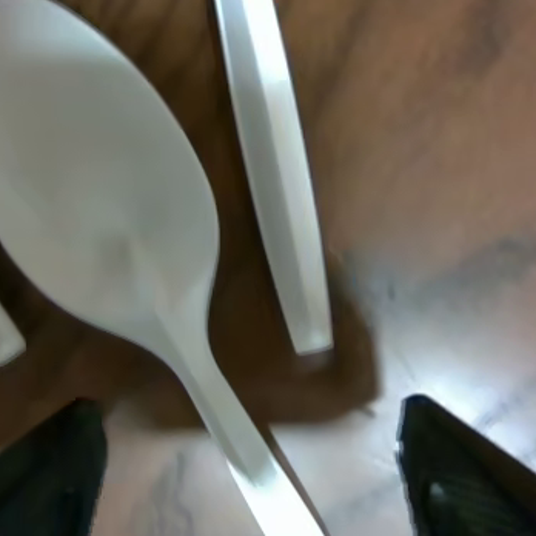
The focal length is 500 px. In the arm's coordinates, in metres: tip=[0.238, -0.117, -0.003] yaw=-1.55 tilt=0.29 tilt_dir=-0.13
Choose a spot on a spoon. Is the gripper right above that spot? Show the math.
Spoon: pixel (82, 165)
Where the gripper would land: (240, 413)
Error right in the picture ≈ -0.028 m
Error up in the picture ≈ 0.051 m
Picture right, in the arm's axes = (cos(yaw), sin(yaw)) = (cos(-1.55), sin(-1.55)) = (0.021, -1.000)
Picture up, in the arm's axes = (-sin(yaw), cos(yaw)) = (1.000, 0.021)
Move = error right · picture right + error up · picture up = -0.028 · (0.021, -1.000) + 0.051 · (1.000, 0.021) = (0.050, 0.029) m
Target = tip + move = (0.238, -0.117) + (0.050, 0.029) = (0.288, -0.088) m
Length of the move = √(0.050² + 0.029²) = 0.058 m
Lined up (within 0.02 m)? 0.058 ≥ 0.02, so no
